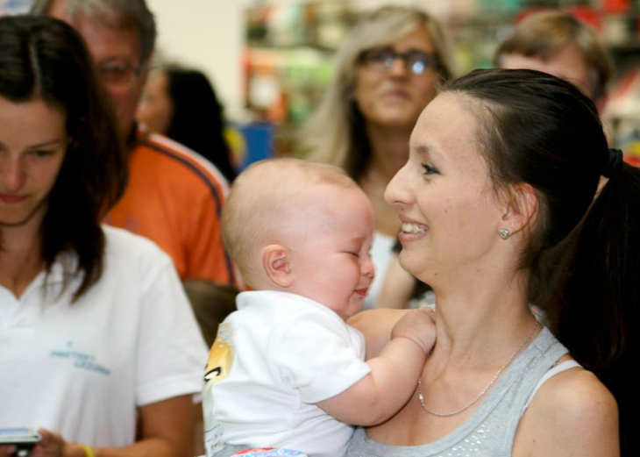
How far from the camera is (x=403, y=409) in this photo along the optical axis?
175cm

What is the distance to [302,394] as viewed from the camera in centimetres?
164

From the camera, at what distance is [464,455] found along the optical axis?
61.5 inches

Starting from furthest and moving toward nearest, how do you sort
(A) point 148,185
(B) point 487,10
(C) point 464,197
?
(B) point 487,10, (A) point 148,185, (C) point 464,197

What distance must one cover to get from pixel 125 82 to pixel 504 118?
5.66ft

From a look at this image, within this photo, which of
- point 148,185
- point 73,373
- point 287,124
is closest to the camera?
point 73,373

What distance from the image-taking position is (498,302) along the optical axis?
5.51 feet

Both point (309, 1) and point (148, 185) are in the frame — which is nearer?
point (148, 185)

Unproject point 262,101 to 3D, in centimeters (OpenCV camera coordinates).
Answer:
(-51, -112, 804)

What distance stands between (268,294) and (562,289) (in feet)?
1.96

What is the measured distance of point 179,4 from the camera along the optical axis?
10000mm

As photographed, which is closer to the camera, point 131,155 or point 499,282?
point 499,282

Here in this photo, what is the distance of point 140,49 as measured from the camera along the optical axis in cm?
306

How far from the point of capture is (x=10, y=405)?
7.09 ft

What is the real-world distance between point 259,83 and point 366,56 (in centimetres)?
466

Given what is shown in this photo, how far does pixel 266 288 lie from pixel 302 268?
0.09 meters

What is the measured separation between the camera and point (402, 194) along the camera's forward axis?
5.42 ft

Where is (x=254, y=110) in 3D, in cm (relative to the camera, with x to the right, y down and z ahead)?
(-58, -104, 802)

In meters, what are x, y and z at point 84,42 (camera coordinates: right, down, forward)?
(-0.62, -0.49, 2.41)

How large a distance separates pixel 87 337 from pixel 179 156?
979mm

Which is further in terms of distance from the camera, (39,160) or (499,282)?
(39,160)

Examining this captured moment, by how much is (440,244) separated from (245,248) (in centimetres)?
40

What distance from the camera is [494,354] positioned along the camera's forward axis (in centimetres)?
167
